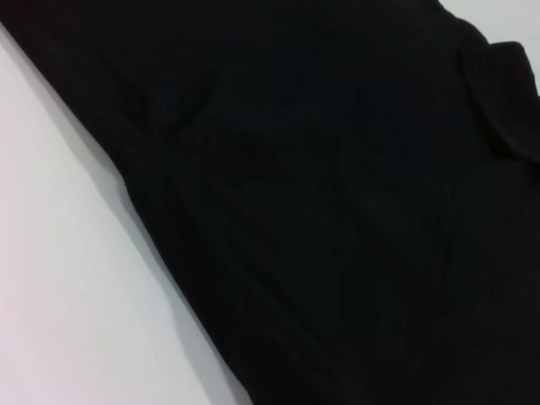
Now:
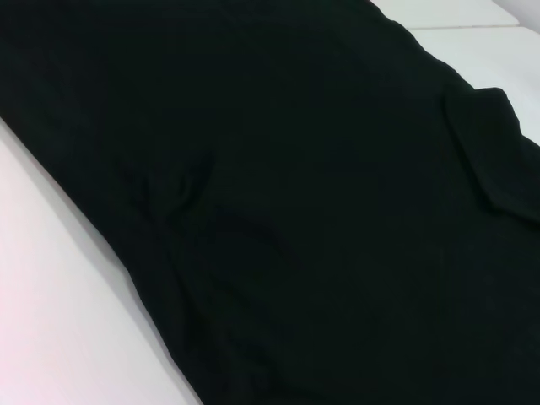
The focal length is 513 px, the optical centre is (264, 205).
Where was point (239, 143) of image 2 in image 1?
[245, 76]
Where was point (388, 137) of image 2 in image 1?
[400, 86]
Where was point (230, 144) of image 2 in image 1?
[236, 77]
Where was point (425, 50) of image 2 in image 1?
[445, 9]
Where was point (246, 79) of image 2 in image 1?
[256, 17]
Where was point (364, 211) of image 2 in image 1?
[370, 152]
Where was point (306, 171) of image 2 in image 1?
[313, 110]
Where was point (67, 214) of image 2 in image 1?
[64, 128]
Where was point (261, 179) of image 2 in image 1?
[267, 112]
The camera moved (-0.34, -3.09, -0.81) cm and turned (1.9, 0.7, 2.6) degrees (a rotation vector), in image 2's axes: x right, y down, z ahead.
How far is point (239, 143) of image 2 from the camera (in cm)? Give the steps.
Match in image 1: (245, 76)
Lens distortion: small
Without the rotation = (245, 76) rotated by (-1.9, -0.7, -2.6) degrees = (233, 95)
Disparity in y = 95 - 143 = -48 px
Pixels from centre = 95 - 205 = -110 px
Depth = (focal length × move down - pixels from centre × move ahead) / disparity = (513 × (-3.09) - (-110) × (-0.81)) / (-48) = (-1585.17 - 89.1) / (-48) = -1674.27 / (-48) = 34.9 cm
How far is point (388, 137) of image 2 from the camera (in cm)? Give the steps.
Match in image 1: (400, 86)
Lens distortion: small
Without the rotation = (400, 86) rotated by (-1.9, -0.7, -2.6) degrees = (387, 98)
Disparity in y = 98 - 137 = -39 px
Pixels from centre = 98 - 205 = -107 px
Depth = (focal length × move down - pixels from centre × move ahead) / disparity = (513 × (-3.09) - (-107) × (-0.81)) / (-39) = (-1585.17 - 86.67) / (-39) = -1671.84 / (-39) = 42.9 cm
